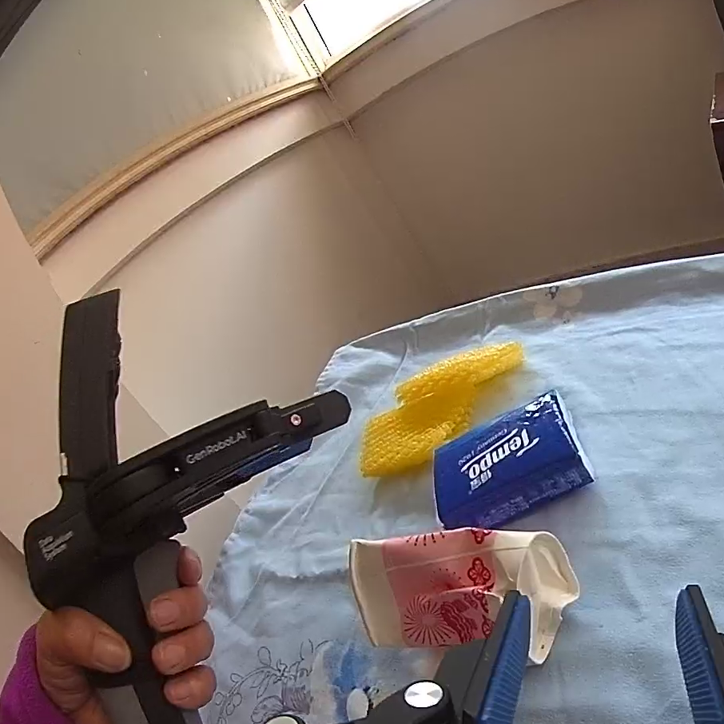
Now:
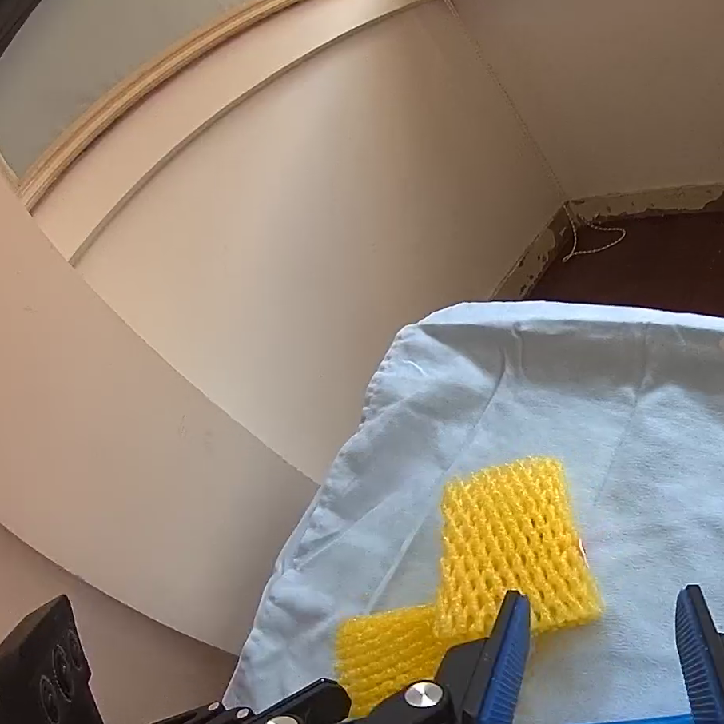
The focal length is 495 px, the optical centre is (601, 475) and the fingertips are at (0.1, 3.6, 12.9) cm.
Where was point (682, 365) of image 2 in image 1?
[504, 313]
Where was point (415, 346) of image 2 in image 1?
[348, 354]
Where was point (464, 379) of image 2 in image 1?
[381, 361]
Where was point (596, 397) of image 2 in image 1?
[460, 346]
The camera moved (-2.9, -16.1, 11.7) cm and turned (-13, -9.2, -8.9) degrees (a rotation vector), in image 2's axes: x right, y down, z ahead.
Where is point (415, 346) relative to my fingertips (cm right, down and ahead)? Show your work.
Match in image 1: (348, 354)
Lens distortion: too large to triangulate
Estimated depth ≈ 29.9 cm
Right of the camera ≈ -12.1 cm
Down from the camera ≈ -8.4 cm
From the fingertips = (right, down, depth) - fingertips = (-12.1, -8.4, 29.9) - (0.1, 3.6, 12.9) = (-12.2, -12.0, 17.0) cm
Would closing now pinch that exact spot? no
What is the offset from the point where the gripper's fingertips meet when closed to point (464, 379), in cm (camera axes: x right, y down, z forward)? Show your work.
Match in image 1: (381, 361)
Lens distortion: too large to triangulate
Estimated depth ≈ 27.2 cm
Right of the camera ≈ -7.8 cm
Down from the camera ≈ -5.5 cm
From the fingertips = (right, down, depth) - fingertips = (-7.8, -5.5, 27.2) - (0.1, 3.6, 12.9) = (-7.9, -9.1, 14.3) cm
Would closing now pinch that exact spot? no
